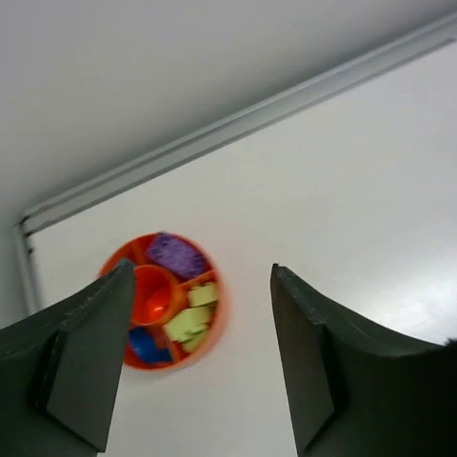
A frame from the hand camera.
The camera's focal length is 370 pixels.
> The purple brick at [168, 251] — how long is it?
roughly 6.6 cm
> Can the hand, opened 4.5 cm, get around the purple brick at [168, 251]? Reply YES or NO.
YES
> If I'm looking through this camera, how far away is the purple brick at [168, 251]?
roughly 41.2 cm
